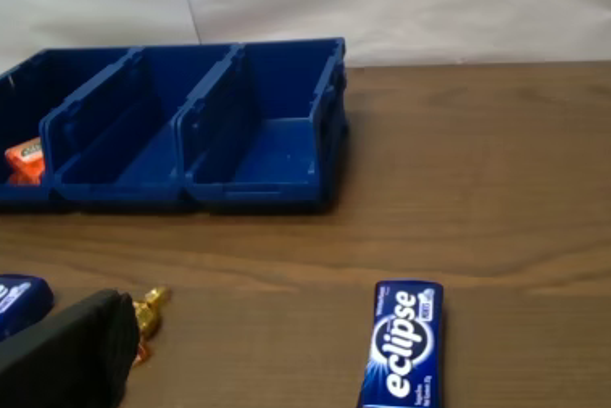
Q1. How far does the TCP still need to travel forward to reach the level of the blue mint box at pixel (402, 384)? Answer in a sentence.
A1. I'd say 8.0cm.

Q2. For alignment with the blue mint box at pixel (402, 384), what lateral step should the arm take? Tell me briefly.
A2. 0.5cm to the right.

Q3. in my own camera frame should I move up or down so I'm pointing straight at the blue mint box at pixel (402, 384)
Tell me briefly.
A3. Down in the wrist-cam view.

